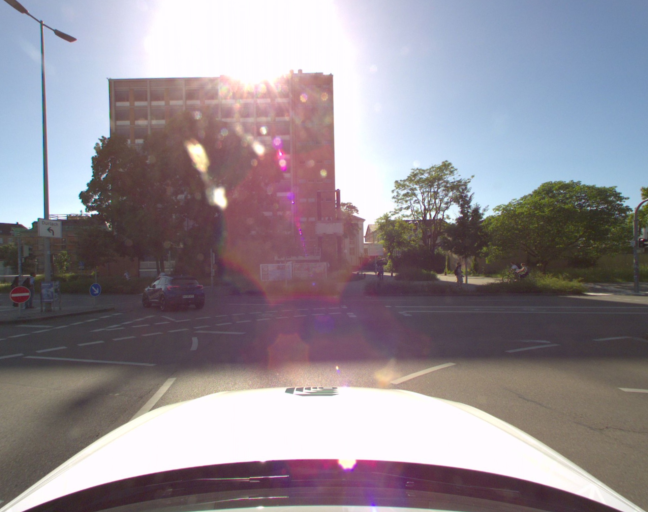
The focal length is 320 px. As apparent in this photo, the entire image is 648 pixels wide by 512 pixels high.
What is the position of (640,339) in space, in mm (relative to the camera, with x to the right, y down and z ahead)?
(6682, 1757, 7124)

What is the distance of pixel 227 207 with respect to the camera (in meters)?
35.3

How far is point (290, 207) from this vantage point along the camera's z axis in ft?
201

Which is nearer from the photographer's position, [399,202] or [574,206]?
[574,206]

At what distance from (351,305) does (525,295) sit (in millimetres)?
11177

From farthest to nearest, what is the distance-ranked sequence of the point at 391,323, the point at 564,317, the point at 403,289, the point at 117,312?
the point at 403,289
the point at 117,312
the point at 564,317
the point at 391,323

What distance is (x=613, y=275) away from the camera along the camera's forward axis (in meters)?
26.2

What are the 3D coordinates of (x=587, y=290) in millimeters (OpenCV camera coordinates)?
(15339, 2035, 19577)

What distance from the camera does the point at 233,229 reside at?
3384 cm

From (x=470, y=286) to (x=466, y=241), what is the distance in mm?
5622

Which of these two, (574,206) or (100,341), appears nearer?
(100,341)

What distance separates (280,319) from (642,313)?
39.9 ft

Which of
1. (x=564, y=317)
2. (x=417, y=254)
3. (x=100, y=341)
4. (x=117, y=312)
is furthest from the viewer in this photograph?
(x=417, y=254)

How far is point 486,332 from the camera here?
7962mm

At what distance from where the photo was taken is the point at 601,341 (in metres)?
6.93

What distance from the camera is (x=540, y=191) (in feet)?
89.6

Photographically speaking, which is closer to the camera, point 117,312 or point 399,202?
point 117,312

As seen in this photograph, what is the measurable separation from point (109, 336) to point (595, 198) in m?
29.3

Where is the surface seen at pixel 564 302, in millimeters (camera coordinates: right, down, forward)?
(10771, 2100, 14976)

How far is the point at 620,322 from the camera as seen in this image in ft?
30.8

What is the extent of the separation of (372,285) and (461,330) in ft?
43.9

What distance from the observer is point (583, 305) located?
13638 millimetres

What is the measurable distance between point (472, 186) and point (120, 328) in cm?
2067
